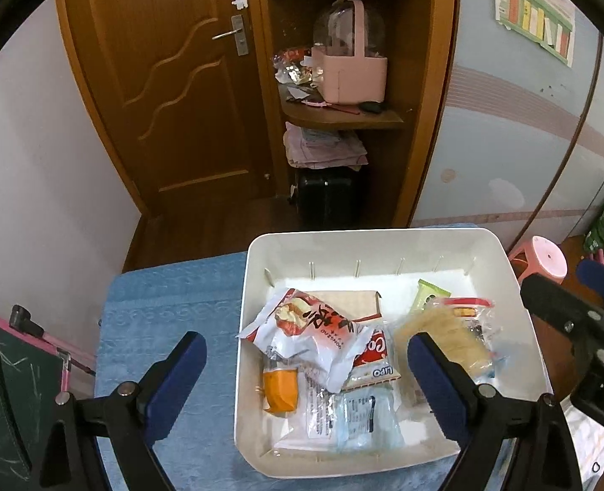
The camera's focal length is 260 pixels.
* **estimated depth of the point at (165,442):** 21.3 cm
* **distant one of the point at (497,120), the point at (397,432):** the point at (497,120)
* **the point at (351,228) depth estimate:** 109.1 cm
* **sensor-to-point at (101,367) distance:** 26.9 cm
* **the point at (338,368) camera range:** 20.2 cm
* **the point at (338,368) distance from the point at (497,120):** 75.6 cm
